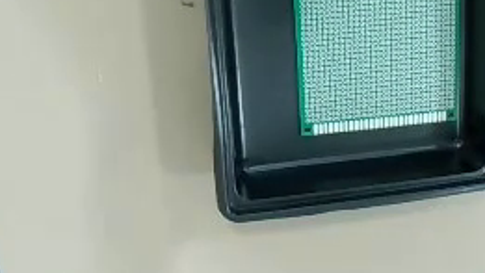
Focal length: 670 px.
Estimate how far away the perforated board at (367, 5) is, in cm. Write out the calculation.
Actual size ≈ 8.0 cm
Edges: (294, 9), (459, 1)
Size in pixels = sqrt((459 - 294)^2 + (9 - 1)^2) = 165 px
Distance from the camera = focal length * actual size / size in pixels = 670 * 8.0 / 165 = 32.5 cm
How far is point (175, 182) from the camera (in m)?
0.322
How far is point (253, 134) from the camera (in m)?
0.318
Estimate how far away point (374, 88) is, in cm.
31.9
